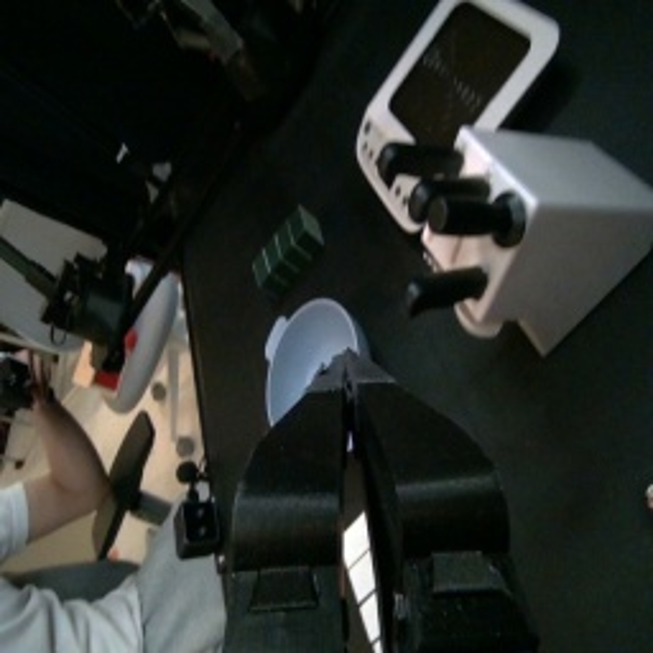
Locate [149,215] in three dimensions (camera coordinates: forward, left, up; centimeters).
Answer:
(70.7, 31.8, 14.5)

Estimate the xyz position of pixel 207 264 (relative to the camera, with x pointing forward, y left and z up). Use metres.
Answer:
(0.707, 0.213, 0.080)

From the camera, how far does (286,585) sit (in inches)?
2.74

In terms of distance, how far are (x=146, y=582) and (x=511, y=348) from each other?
686 mm

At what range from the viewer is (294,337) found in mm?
443

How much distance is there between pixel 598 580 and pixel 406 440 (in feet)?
0.824

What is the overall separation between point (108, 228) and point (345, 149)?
434 mm

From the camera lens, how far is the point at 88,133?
616mm

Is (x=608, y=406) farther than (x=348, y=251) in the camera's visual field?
No

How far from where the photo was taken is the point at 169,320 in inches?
45.29

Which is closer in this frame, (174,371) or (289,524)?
(289,524)

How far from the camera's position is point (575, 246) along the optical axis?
0.245 m

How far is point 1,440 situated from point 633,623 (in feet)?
10.800

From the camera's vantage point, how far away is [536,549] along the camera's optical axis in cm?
28.0

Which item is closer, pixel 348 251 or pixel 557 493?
pixel 557 493

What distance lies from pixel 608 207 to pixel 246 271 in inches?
18.83

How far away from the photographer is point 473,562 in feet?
0.232

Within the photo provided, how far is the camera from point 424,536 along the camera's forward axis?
71mm

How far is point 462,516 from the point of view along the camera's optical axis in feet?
0.233

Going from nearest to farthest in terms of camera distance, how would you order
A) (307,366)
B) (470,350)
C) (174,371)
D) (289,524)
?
1. (289,524)
2. (470,350)
3. (307,366)
4. (174,371)

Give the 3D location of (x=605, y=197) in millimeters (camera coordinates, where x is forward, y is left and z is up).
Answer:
(247, -173, 59)

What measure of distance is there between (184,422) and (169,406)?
11.8 cm

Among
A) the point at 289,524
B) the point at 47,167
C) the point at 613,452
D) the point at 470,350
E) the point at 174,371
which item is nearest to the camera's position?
the point at 289,524
